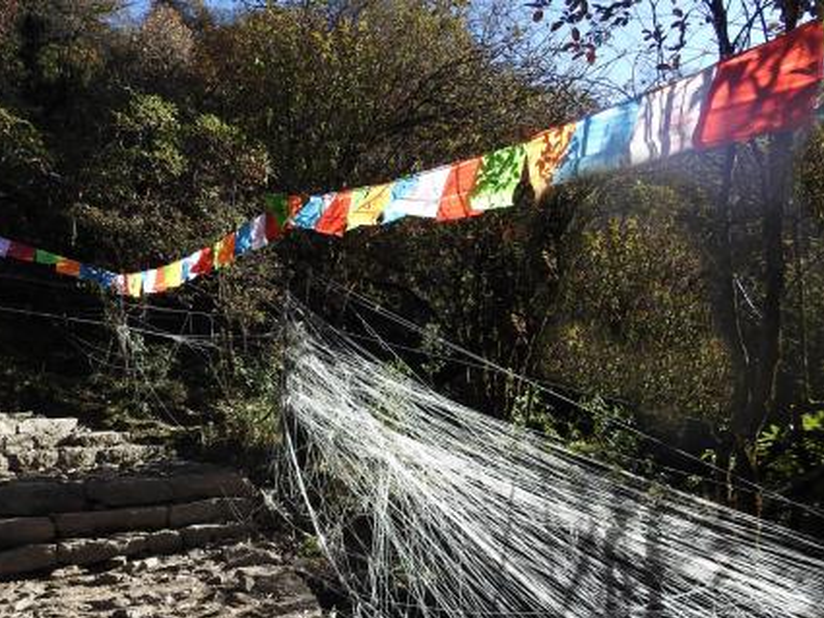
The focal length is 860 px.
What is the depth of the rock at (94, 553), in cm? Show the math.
Edge pixels: (57, 553), (121, 550)
Actual size ≈ 36.2 cm
Apparent size = √((121 - 57)² + (553 - 550)²) = 64 px
Distance from the camera = focal length · actual size / apparent size = 860 · 36.2 / 64 = 486.4 cm
